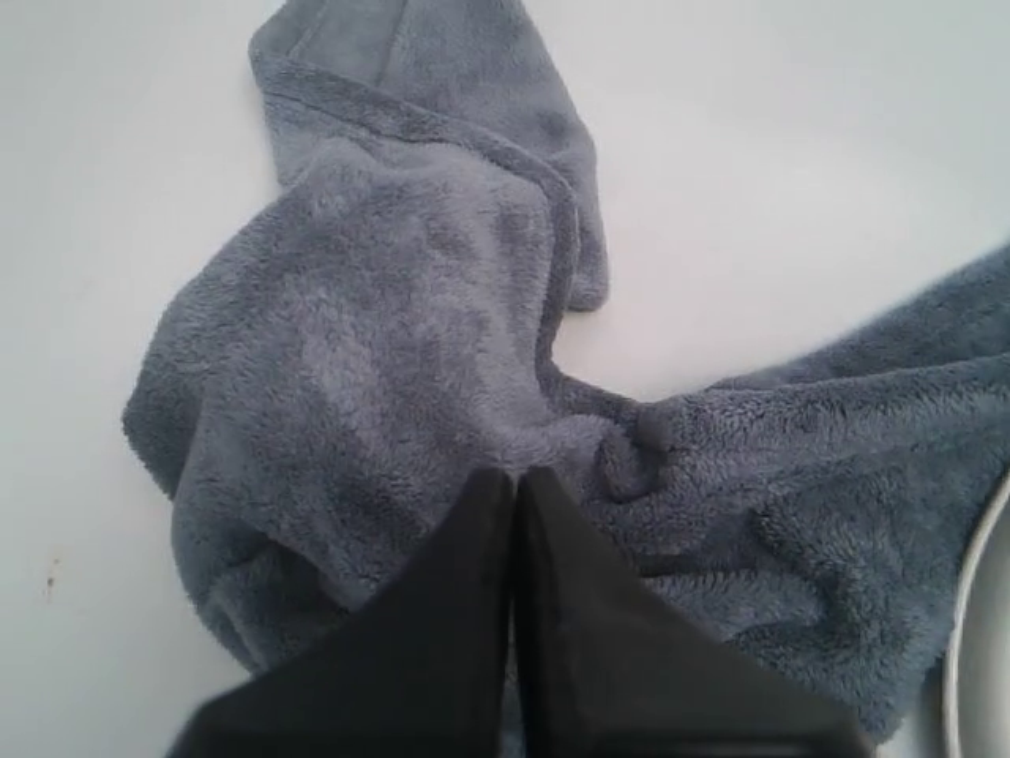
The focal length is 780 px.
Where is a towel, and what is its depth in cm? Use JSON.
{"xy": [352, 359], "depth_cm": 23.3}
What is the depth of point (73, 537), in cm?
36.7
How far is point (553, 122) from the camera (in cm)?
33.8
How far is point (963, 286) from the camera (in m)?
0.273
